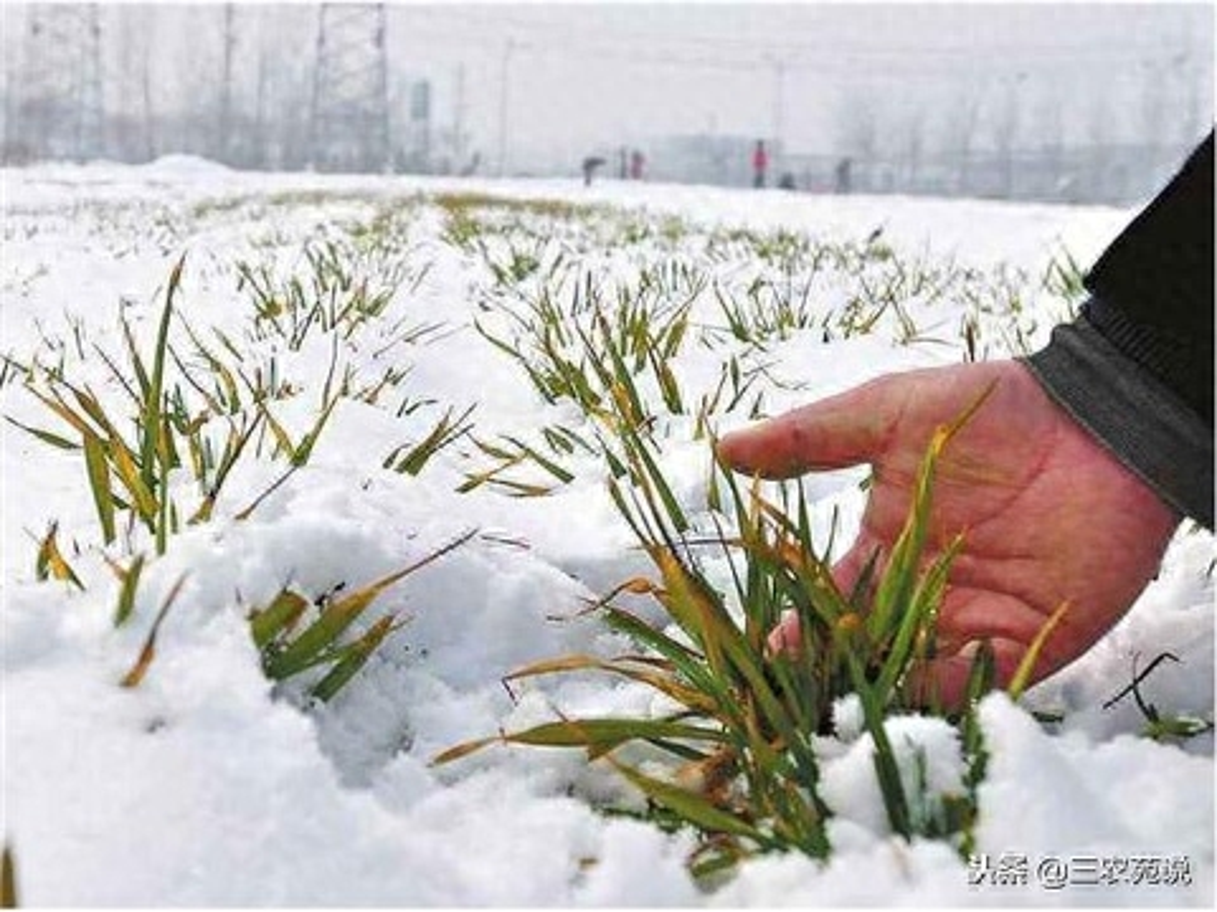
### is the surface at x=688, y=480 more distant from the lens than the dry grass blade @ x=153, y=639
Yep

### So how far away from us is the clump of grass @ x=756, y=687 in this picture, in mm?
689 mm

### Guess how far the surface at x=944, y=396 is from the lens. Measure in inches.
32.6 in

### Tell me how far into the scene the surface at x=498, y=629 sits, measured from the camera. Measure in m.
0.820 m

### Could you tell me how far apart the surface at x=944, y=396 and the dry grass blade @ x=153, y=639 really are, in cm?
33.0 cm

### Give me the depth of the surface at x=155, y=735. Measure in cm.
65.5 cm

